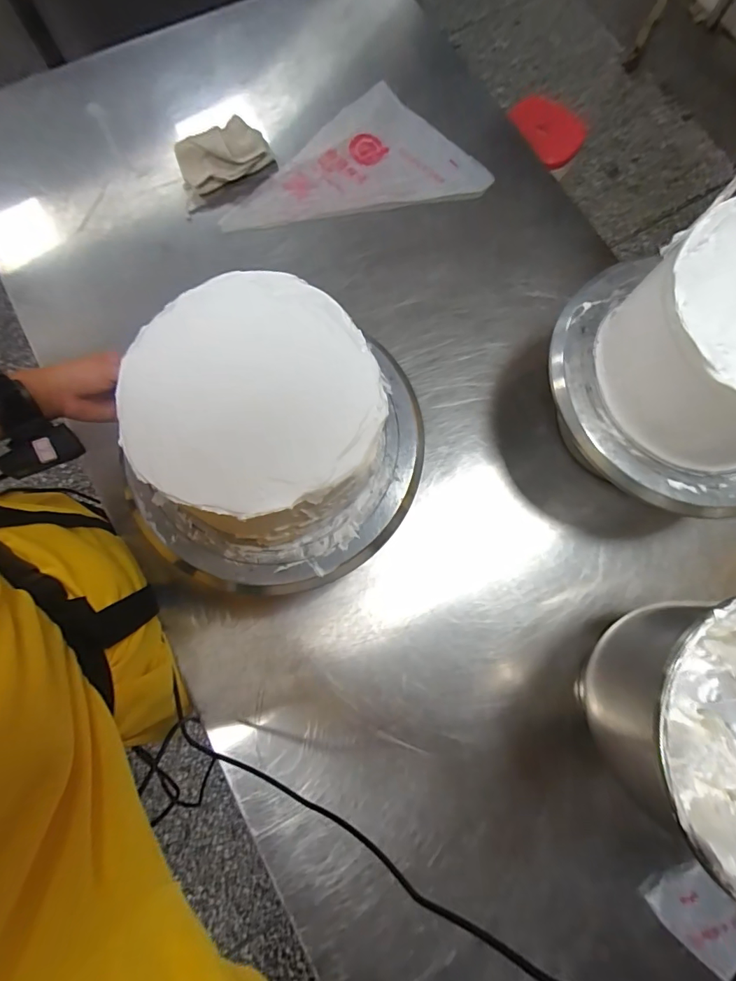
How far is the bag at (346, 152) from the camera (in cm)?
67.9
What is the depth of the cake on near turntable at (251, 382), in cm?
38.7
